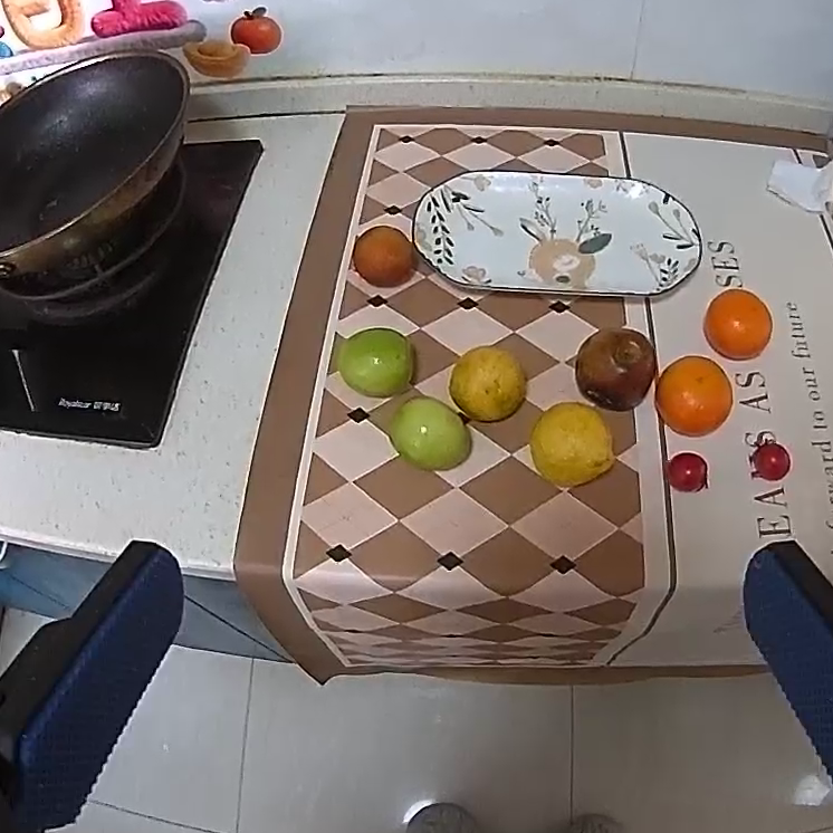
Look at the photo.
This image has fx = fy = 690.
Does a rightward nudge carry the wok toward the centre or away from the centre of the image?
Toward the centre.

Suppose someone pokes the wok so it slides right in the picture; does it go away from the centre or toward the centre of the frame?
Toward the centre.

